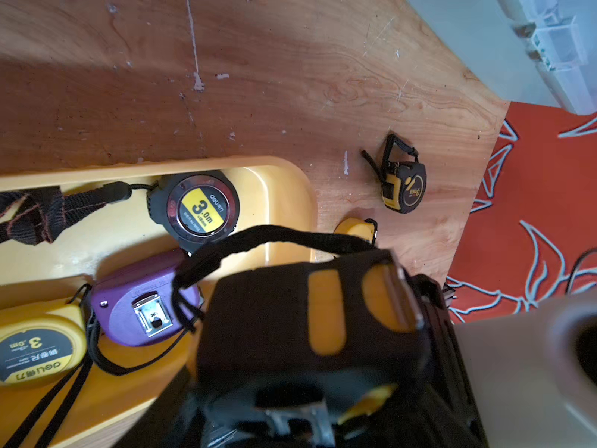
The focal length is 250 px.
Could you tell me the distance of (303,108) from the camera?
0.795ft

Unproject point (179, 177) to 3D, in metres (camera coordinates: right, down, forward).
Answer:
(-0.083, -0.031, 0.173)

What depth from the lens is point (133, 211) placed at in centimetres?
19.3

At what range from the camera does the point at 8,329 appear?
0.512 ft

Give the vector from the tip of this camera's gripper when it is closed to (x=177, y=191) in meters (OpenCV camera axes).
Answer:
(-0.084, -0.070, 0.079)

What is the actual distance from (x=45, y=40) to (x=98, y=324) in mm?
179

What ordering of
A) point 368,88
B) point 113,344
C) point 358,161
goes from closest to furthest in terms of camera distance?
point 113,344 → point 368,88 → point 358,161

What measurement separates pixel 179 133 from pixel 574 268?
72.2cm

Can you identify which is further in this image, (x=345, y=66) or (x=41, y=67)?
(x=345, y=66)

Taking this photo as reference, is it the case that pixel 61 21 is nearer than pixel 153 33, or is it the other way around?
pixel 61 21

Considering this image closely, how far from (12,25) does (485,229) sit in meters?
0.767

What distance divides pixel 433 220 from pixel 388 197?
0.607ft

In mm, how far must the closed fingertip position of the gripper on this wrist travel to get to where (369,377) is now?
47

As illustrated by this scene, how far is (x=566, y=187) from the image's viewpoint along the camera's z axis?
49.7 cm

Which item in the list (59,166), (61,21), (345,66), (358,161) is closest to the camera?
(61,21)

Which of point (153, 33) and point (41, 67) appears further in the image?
point (153, 33)

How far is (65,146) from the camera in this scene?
15.9cm

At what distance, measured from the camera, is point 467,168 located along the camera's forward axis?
47.1 cm

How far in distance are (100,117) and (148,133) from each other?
0.028 m

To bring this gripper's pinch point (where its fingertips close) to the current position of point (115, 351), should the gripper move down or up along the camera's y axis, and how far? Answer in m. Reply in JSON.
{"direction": "down", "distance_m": 0.049}

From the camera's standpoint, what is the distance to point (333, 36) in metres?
0.232

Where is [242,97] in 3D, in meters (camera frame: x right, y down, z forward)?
(-0.047, -0.100, 0.208)

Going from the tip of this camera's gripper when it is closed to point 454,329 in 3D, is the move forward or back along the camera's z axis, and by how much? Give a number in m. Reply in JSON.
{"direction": "forward", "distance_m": 0.032}

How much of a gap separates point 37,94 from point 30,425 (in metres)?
0.196

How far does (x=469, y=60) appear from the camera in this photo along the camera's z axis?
0.326 metres

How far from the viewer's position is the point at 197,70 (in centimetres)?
18.4

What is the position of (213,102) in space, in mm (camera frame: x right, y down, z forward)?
(-68, -91, 198)
